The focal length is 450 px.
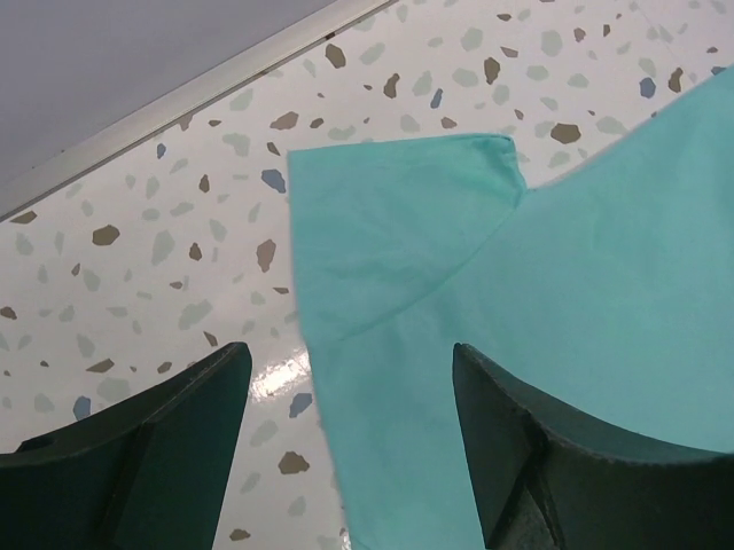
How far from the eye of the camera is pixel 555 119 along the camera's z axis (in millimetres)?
319

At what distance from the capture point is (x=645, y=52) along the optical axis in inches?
12.80

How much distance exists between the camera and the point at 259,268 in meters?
0.306

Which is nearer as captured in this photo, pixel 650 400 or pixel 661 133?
pixel 650 400

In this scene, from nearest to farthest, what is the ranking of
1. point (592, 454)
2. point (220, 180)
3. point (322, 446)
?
point (592, 454), point (322, 446), point (220, 180)

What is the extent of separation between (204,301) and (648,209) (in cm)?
31.5

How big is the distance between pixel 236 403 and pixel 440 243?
204 mm

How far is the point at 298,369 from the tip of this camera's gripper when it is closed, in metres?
0.160

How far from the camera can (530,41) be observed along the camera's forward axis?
1.070ft

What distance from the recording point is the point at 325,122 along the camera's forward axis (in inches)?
12.54

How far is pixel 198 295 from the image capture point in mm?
304

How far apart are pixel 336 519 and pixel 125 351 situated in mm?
179

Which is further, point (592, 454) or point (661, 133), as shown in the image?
point (661, 133)

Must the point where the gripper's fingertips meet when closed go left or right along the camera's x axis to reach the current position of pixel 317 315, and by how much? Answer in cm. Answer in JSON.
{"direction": "left", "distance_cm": 3.0}

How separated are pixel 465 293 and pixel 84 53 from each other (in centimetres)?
27.9

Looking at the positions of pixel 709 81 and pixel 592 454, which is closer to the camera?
pixel 592 454

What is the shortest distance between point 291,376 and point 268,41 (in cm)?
24.3

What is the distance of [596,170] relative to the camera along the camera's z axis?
0.314 metres

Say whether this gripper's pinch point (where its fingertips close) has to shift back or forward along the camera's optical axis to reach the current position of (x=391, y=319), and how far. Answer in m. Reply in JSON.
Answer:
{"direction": "forward", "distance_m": 0.154}

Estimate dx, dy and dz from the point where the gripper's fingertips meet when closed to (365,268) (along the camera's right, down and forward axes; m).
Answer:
(0.002, -0.031, 0.158)

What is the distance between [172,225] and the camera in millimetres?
309

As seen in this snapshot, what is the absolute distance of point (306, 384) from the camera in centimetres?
29.7

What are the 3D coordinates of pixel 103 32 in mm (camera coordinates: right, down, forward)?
(-158, -144, 259)

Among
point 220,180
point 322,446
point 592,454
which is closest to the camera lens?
point 592,454

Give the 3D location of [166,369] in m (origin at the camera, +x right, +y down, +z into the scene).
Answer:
(-0.139, 0.061, 0.298)

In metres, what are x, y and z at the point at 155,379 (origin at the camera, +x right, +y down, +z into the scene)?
(-0.147, 0.068, 0.297)

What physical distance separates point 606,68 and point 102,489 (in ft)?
1.249
